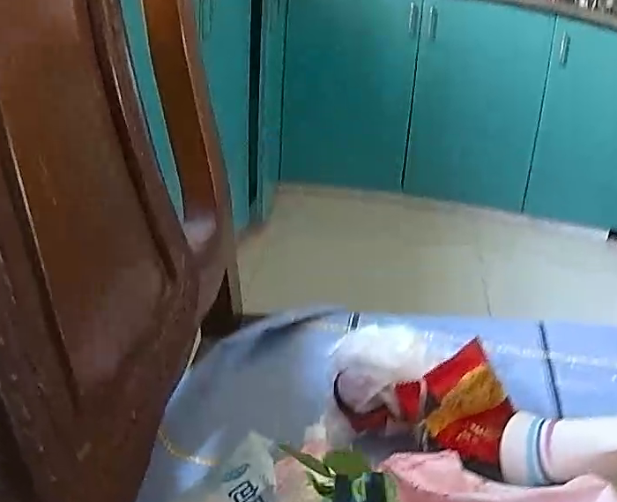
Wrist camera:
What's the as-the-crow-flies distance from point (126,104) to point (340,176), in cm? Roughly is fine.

Straight line: 161 cm.

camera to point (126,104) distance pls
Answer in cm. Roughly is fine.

Somewhere near 26 cm.

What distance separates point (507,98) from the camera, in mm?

That's 1620 mm.

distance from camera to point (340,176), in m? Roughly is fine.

The camera is 1.84 m from point (340,176).

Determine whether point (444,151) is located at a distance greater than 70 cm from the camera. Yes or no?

yes

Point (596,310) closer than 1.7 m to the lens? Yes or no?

yes

